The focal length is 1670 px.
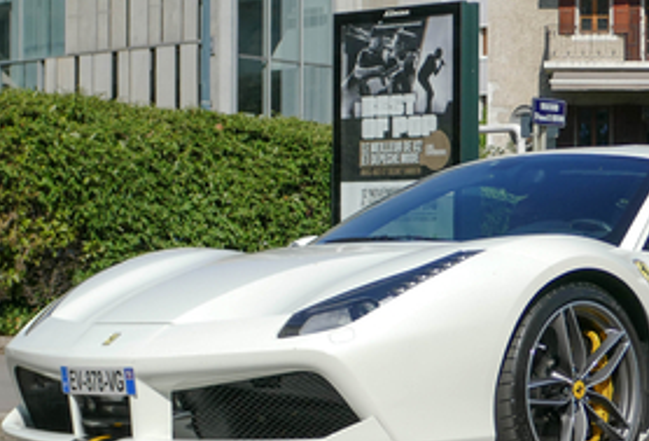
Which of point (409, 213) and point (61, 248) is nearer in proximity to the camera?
point (409, 213)

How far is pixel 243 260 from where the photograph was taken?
20.9 feet

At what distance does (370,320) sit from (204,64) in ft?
84.7

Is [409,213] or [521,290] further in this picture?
[409,213]

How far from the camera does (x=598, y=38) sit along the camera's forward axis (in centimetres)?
4974

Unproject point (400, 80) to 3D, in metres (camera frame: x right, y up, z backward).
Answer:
(0.65, 1.20, -14.31)

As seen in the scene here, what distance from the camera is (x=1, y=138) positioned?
1457 centimetres

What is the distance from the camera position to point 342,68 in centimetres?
1477

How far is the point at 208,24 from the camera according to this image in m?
30.9

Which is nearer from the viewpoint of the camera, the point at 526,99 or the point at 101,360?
the point at 101,360

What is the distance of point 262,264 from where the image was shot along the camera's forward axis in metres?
6.16

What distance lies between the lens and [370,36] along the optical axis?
47.7ft

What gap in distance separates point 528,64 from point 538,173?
145 ft

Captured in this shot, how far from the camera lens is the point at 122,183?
15616 mm

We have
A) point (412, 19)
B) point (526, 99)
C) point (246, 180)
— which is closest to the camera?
point (412, 19)

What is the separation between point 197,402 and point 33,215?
9.60 metres

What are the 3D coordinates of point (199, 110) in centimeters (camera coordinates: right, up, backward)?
(-125, 110, -1682)

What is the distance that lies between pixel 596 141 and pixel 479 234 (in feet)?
152

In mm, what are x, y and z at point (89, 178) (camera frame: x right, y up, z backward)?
(-2118, 380, -15227)

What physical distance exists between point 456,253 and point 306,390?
807 mm

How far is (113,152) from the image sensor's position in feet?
50.9

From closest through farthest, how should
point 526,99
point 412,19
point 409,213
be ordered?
point 409,213 < point 412,19 < point 526,99

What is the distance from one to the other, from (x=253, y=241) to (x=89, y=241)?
7.14 feet
